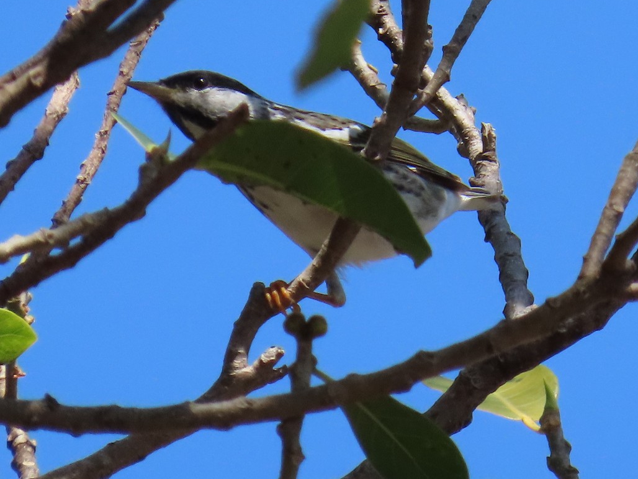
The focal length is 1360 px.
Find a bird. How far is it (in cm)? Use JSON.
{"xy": [291, 210], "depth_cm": 40.8}
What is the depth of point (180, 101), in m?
0.43
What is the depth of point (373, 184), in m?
0.23
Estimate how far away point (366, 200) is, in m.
0.23
